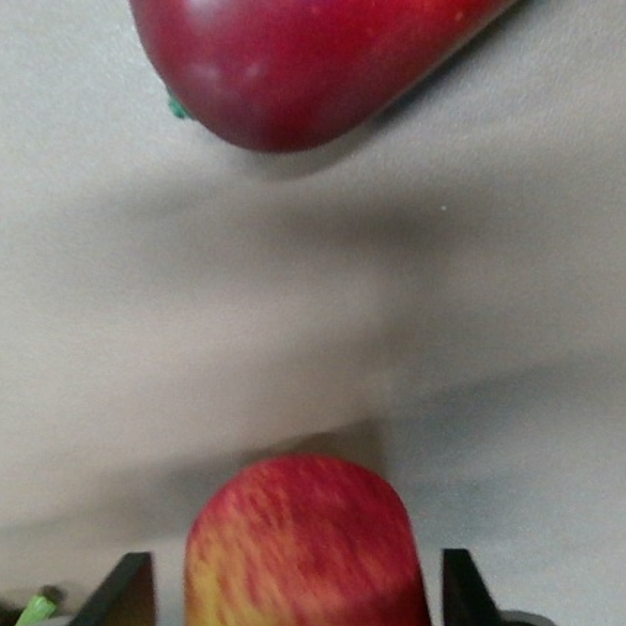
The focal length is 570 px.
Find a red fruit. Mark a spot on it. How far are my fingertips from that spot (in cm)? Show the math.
Where the fingertips would meet: at (300, 570), depth: about 16.4 cm
Red fruit: at (307, 591), depth: about 12.5 cm
Forward = object depth - fingertip depth = 12.5 - 16.4 = -3.9 cm
Right of the fingertips: about 0.4 cm
Down from the fingertips: about -1.0 cm
Total distance = sqrt(forward^2 + right^2 + down^2) = sqrt((-3.9)^2 + 0.4^2 + (-1.0)^2) = 4.0 cm
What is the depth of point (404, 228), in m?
0.150
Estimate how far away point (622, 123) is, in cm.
14.1
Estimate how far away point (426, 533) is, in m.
0.193
